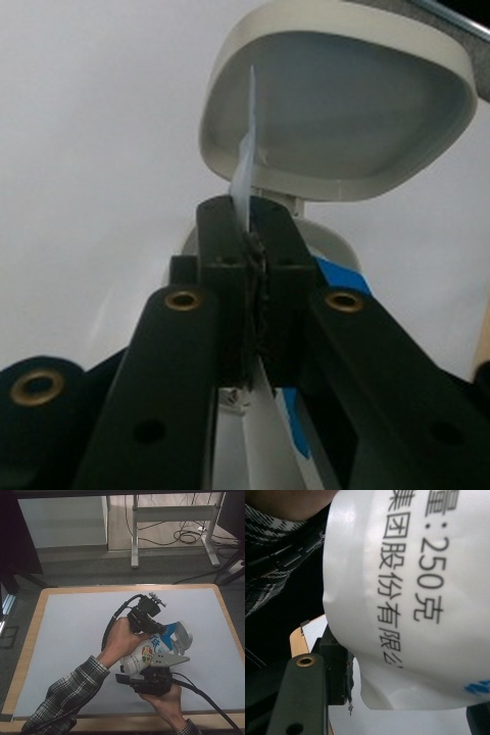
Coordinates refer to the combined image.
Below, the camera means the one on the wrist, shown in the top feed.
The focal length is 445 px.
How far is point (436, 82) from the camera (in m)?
0.116
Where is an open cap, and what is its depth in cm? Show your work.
Location: (346, 113)
Endpoints: (213, 73), (461, 135)
Apparent size = sqrt((461 - 213)^2 + (135 - 73)^2) = 256 px
Physical size ≈ 7.3 cm
Depth = focal length * physical size / apparent size = 445 * 7.3 / 256 = 12.7 cm
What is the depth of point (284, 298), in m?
0.088
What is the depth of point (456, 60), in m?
0.108
